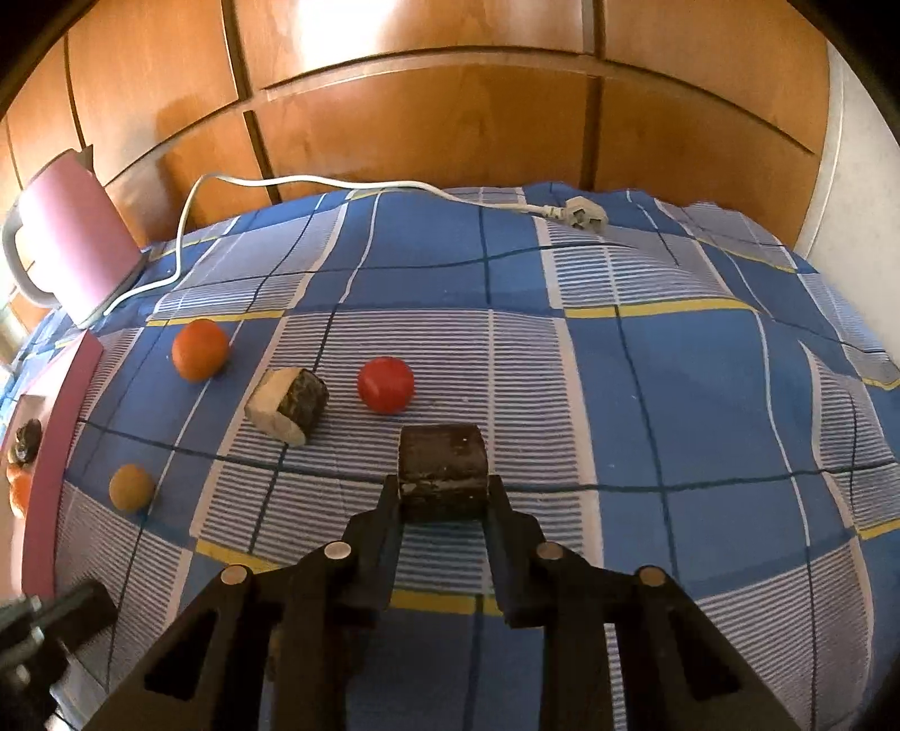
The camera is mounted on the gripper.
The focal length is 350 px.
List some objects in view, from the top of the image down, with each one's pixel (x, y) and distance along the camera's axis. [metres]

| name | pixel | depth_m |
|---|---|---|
| white power cord | [580, 212] | 0.229 |
| orange ball | [201, 349] | 0.162 |
| red ball | [386, 384] | 0.143 |

